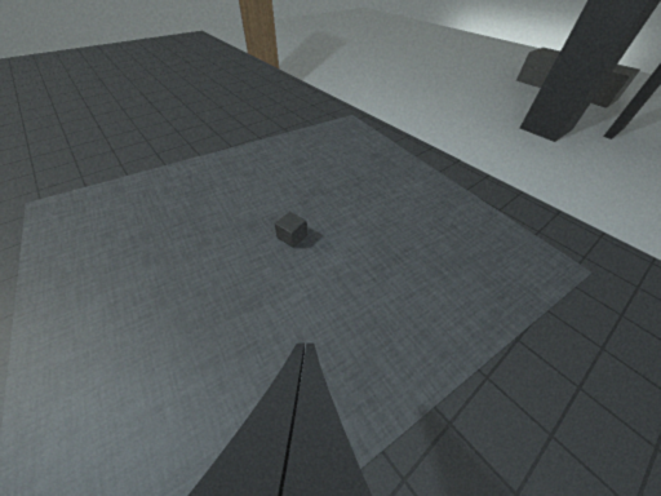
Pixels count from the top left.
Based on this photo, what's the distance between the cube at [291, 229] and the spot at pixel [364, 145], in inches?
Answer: 7.9 in
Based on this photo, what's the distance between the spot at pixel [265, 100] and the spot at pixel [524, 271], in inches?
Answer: 17.7 in
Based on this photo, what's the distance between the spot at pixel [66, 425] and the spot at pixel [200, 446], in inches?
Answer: 3.2 in
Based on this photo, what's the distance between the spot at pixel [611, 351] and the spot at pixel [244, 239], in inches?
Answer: 11.7 in
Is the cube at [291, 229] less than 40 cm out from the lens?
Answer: Yes
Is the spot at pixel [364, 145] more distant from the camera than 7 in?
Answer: Yes
